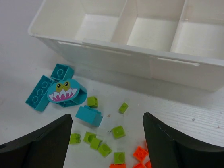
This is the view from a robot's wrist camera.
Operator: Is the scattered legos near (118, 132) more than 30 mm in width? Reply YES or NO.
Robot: NO
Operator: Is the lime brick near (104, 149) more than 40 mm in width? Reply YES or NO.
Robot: NO
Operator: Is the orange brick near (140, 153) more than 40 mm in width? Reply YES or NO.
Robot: NO
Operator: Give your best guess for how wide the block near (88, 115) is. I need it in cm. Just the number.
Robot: 2.5
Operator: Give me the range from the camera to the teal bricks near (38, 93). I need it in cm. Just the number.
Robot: 29.4
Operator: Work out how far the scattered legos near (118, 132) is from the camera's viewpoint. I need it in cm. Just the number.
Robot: 23.9
